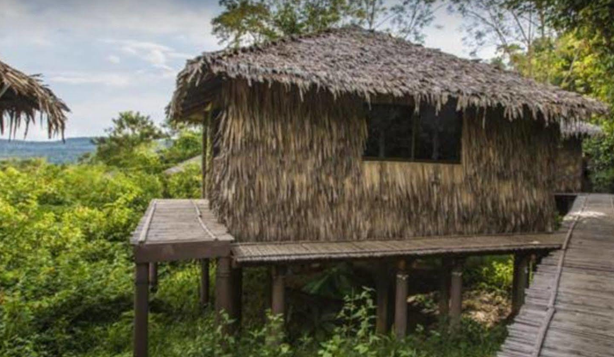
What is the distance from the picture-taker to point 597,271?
4856 millimetres

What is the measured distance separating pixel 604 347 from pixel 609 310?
0.85m

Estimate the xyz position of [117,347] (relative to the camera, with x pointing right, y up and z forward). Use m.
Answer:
(-2.65, -2.37, 5.49)

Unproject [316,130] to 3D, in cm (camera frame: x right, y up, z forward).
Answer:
(15, 73, 611)

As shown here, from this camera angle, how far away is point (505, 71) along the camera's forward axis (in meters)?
7.66

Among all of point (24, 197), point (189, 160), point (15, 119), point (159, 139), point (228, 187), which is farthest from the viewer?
point (159, 139)

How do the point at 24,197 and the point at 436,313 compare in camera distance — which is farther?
the point at 24,197

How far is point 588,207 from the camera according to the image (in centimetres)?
1027

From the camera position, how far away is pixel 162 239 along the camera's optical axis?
480cm

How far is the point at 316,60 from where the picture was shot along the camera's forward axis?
601 cm

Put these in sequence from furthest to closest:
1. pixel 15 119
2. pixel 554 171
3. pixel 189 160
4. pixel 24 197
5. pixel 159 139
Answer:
1. pixel 159 139
2. pixel 189 160
3. pixel 24 197
4. pixel 554 171
5. pixel 15 119

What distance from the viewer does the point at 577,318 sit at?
141 inches

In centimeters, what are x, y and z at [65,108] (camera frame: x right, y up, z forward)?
(-218, 63, 365)

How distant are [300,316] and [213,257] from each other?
9.97ft

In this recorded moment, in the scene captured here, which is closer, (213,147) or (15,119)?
(15,119)

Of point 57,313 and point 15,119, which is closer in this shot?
point 15,119

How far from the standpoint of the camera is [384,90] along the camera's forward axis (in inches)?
222

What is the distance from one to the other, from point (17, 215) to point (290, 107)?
8367 mm

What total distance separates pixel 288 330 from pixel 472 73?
543cm

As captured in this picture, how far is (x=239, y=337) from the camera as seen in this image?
555cm

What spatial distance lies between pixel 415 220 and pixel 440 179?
822 millimetres

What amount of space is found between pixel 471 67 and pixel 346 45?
2.33 m

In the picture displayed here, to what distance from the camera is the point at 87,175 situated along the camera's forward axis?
14.7 m
